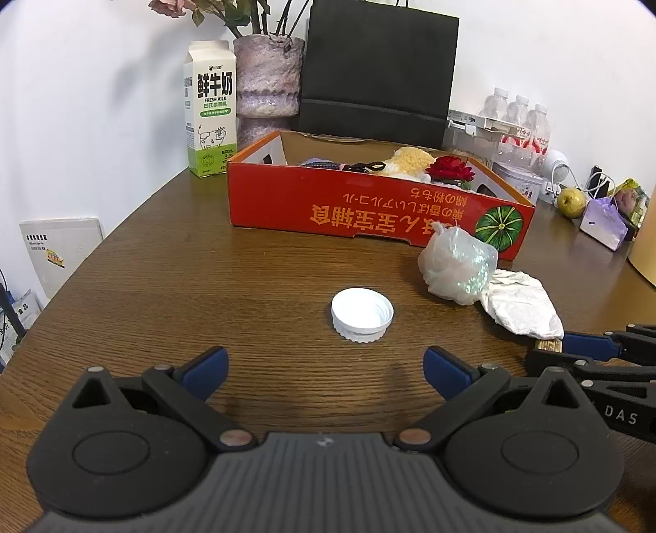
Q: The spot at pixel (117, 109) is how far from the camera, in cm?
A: The depth is 50.3 cm.
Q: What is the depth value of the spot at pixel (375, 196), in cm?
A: 27.6 cm, roughly.
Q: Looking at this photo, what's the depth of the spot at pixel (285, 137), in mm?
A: That's 456 mm.
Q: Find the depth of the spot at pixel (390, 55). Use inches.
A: 15.7 in, roughly.
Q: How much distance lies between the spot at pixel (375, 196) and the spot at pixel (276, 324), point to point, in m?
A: That's roughly 0.152 m.
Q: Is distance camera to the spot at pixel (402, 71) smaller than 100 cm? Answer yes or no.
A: yes
